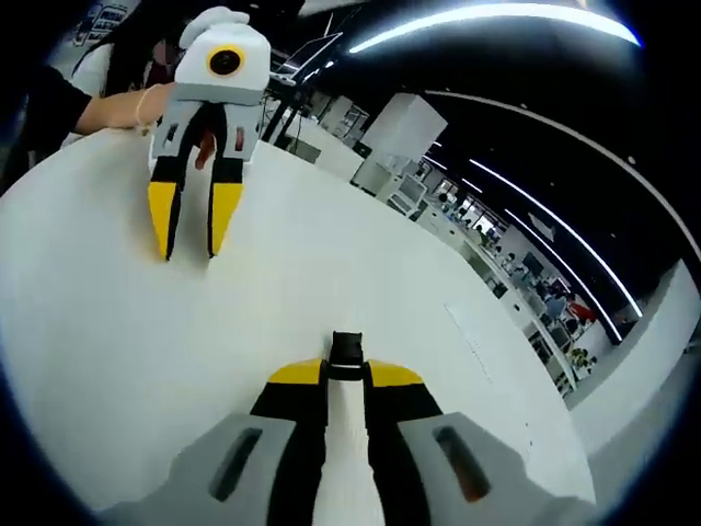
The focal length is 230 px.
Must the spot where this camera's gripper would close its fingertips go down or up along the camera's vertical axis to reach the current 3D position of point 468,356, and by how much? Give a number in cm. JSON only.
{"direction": "down", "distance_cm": 7.0}

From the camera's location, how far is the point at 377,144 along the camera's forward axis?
14.017 ft

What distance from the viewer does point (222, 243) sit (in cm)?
17.6

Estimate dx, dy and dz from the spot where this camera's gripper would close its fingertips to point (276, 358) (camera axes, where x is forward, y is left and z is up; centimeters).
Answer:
(0.2, 5.6, -0.5)

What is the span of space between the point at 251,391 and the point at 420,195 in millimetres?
3385

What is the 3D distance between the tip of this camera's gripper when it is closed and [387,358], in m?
0.062

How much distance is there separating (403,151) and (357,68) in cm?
250.9

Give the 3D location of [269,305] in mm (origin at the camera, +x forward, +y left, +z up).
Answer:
(160, 58, -31)

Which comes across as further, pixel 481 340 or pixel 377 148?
pixel 377 148

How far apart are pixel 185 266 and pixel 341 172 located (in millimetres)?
2065

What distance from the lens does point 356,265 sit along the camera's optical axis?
0.919 ft

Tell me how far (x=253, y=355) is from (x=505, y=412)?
30.0cm

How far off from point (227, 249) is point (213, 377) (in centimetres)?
11.0

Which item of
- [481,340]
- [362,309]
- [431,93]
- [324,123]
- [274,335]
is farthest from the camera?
[324,123]

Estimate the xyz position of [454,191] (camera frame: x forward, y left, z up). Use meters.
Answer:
(5.141, -2.596, 1.757)

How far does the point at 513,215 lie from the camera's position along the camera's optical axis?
14.271ft

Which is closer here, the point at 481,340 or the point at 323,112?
the point at 481,340

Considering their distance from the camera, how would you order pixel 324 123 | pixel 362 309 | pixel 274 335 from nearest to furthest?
1. pixel 274 335
2. pixel 362 309
3. pixel 324 123

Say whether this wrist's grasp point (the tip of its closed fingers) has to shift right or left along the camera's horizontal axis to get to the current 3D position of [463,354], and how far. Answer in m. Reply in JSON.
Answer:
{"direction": "right", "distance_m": 0.137}

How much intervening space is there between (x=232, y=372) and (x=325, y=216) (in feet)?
0.893

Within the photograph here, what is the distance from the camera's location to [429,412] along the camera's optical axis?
67mm

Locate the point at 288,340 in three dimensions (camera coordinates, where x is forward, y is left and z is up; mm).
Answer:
(147, 41, -53)

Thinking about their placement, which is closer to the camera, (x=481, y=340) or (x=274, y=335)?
(x=274, y=335)

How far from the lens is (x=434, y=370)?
0.650 feet

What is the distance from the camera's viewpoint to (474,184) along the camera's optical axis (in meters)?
4.872

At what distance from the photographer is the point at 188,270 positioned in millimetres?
136

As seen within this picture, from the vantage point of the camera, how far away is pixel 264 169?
36.0 centimetres
